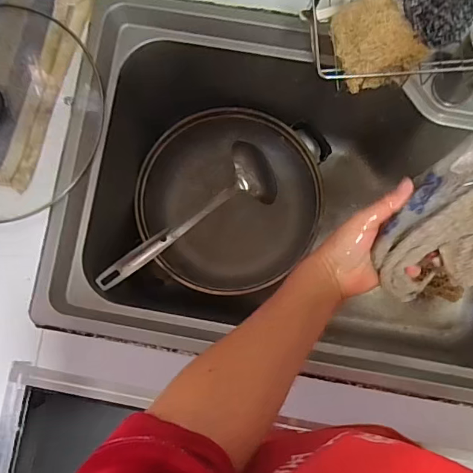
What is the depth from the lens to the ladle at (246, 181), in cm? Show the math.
Edge pixels: (106, 290), (255, 146)
Physical size parallel to the image plane ≈ 31.1 cm
Size in the image = √((255 - 106)² + (290 - 146)²) = 207 px
Focal length ≈ 430 px
Distance = focal length × physical size / size in the image = 430 × 31.1 / 207 = 64.6 cm
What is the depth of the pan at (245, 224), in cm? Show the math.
Edge pixels: (133, 202), (322, 202)
Physical size parallel to the image plane ≈ 31.4 cm
Size in the image = 322 - 133 = 189 px
Distance = focal length × physical size / size in the image = 430 × 31.4 / 189 = 71.4 cm
